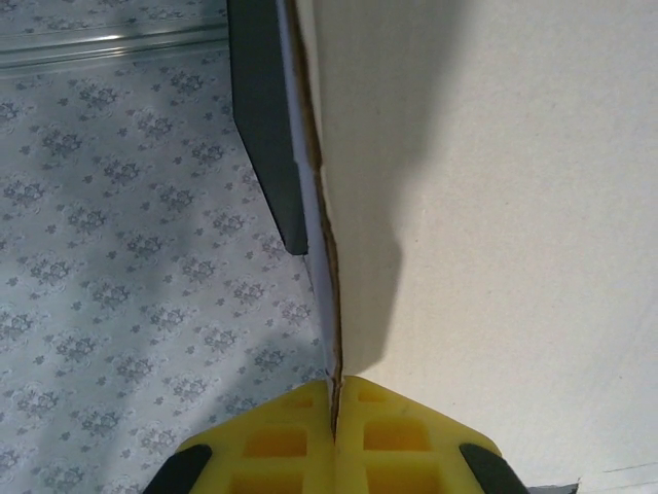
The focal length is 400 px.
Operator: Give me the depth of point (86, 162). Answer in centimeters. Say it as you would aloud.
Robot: fifty-nine centimetres
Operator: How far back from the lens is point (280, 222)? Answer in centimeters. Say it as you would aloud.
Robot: forty-one centimetres
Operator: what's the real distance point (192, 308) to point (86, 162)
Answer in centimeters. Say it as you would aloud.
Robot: twenty-seven centimetres
